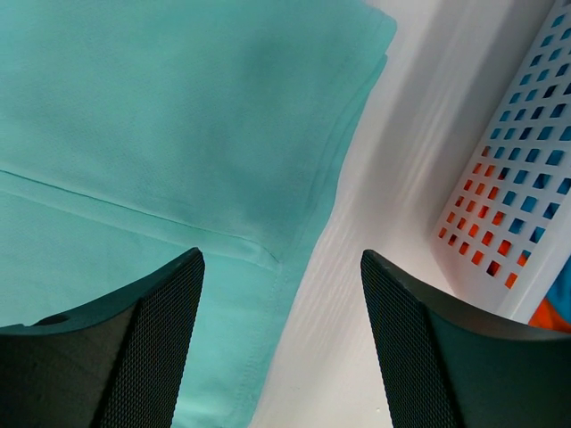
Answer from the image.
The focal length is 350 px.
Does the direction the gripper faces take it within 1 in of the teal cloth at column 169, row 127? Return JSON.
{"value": false}

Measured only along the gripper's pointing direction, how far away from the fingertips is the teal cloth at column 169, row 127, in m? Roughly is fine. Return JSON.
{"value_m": 0.07}

